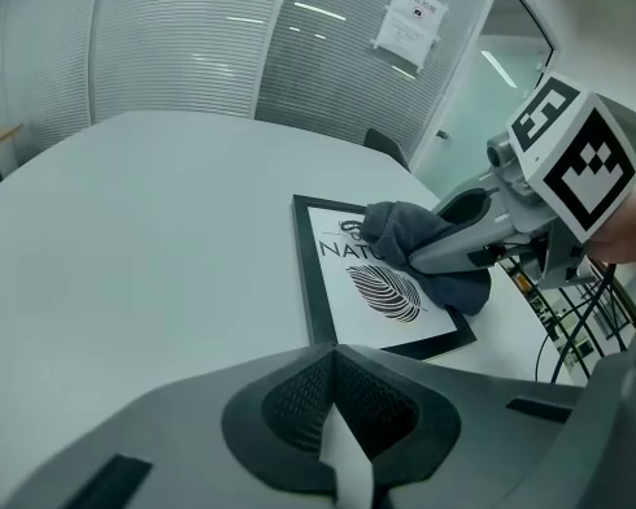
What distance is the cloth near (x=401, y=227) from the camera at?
Roughly 16.1 centimetres.
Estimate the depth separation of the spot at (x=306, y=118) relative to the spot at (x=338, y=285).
Roughly 87.3 centimetres.
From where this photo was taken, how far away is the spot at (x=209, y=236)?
Roughly 16.0 centimetres.
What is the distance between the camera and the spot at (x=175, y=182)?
Roughly 20.5 centimetres.
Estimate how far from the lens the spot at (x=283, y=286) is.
Roughly 14.6 centimetres.
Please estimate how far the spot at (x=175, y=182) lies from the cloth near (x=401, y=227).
Roughly 26.1 centimetres.
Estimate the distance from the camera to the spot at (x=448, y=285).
Roughly 15.6 centimetres.
